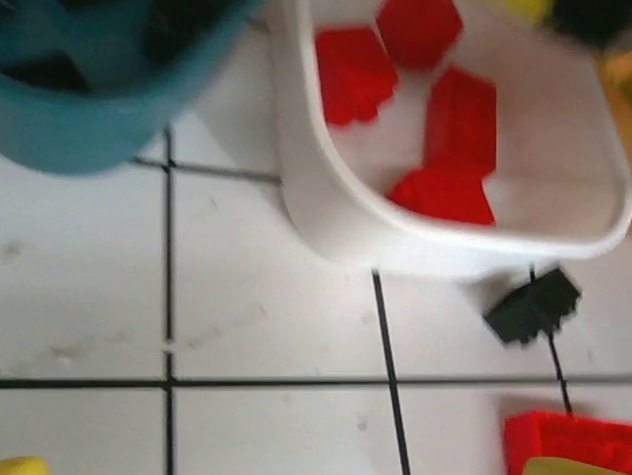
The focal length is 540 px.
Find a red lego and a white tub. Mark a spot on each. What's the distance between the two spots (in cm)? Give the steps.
Red lego: at (418, 21), depth ≈ 29.9 cm
White tub: at (561, 186), depth ≈ 27.8 cm
Offset across the image ≈ 11.7 cm
Depth offset = 29.9 - 27.8 = 2.1 cm
Straight-line distance = √(offset across the image² + depth offset²) = √(11.7² + 2.1²) = 11.9 cm
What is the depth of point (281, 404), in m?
0.223
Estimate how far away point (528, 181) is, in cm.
29.9
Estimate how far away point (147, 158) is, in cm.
24.5
